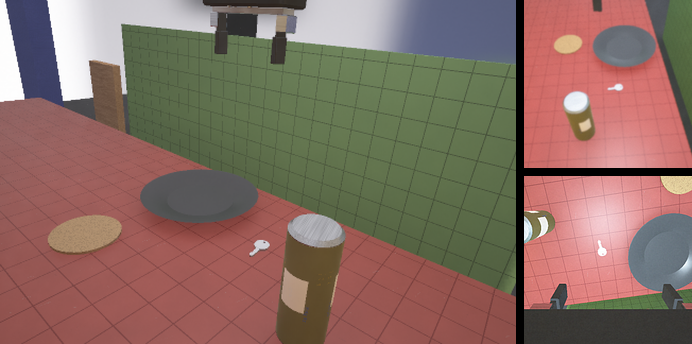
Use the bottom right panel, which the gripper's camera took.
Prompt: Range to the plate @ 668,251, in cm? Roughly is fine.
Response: 41 cm.

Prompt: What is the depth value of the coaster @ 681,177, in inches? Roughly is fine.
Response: 14 in.

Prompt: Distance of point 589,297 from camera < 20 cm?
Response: No.

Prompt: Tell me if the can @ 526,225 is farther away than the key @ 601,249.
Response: No.

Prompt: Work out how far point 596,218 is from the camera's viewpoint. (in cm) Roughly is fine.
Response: 38 cm.

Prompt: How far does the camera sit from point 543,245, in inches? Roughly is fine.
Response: 16 in.

